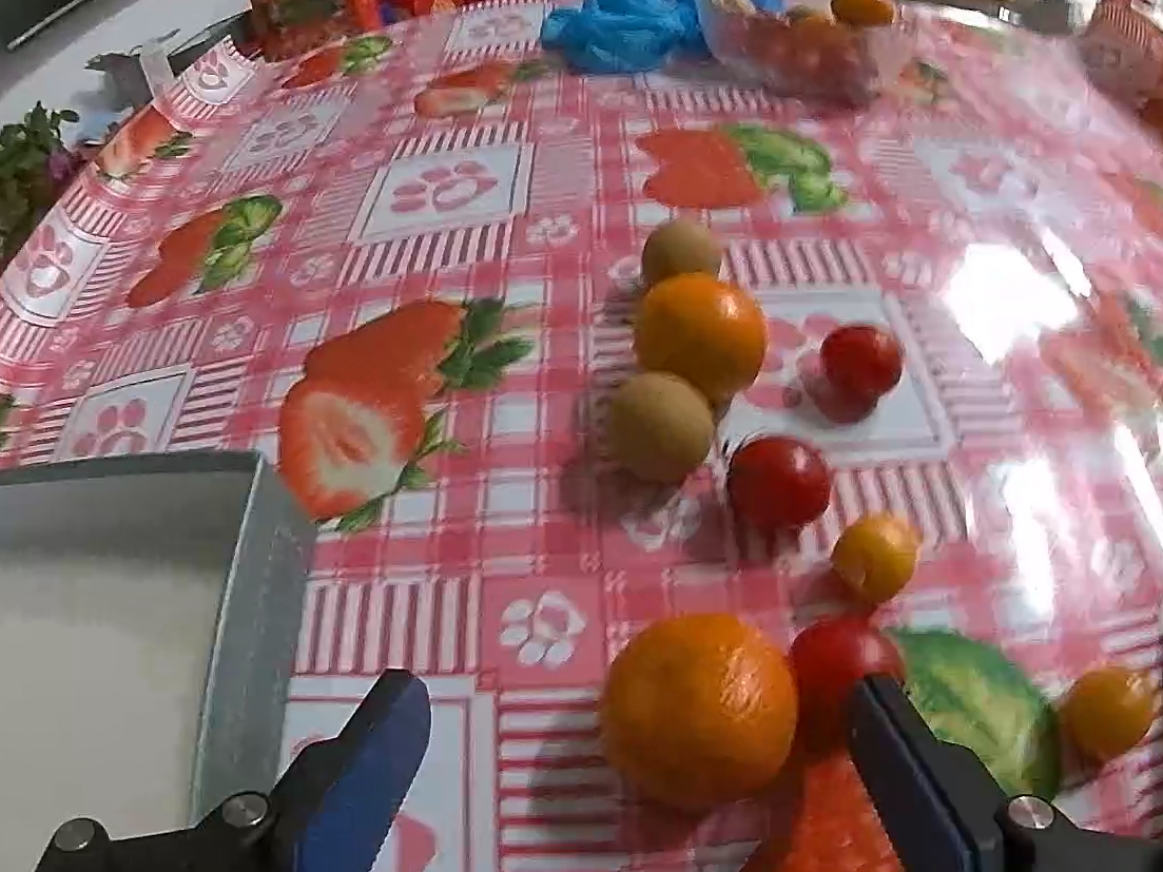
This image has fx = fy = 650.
- Hey, how wide's the kiwi located at (659,424)?
Options: 13 mm | 27 mm | 110 mm | 55 mm
- 27 mm
- Which sits closer to the camera, the orange located at (700,699) or the kiwi located at (659,424), in this frame?
Options: the kiwi | the orange
- the orange
- Let's figure out how wide the orange located at (700,699) is.
Options: 36 mm | 344 mm | 162 mm | 77 mm
- 36 mm
- So how far is the orange located at (700,699) from the kiwi located at (659,424)?
Options: 48 mm | 69 mm | 100 mm | 33 mm
- 69 mm
